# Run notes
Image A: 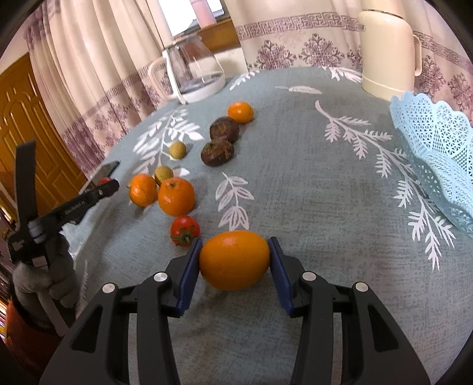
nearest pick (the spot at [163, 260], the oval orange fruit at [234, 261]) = the oval orange fruit at [234, 261]
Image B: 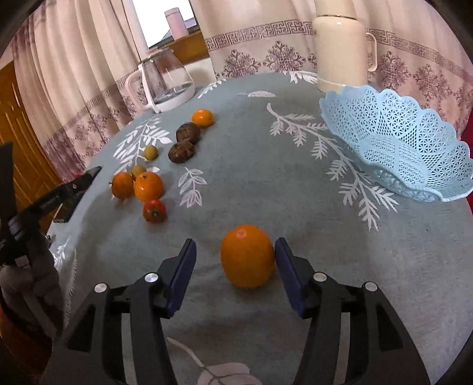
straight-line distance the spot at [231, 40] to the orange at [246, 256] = 654 mm
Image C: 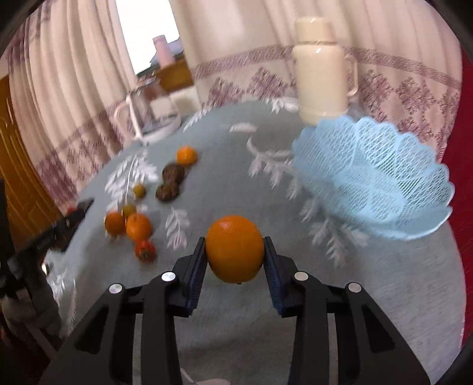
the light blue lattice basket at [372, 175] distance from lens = 203 mm
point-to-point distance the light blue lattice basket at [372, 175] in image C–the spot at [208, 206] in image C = 239 mm
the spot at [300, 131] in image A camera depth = 210 mm
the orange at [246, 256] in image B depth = 93 mm
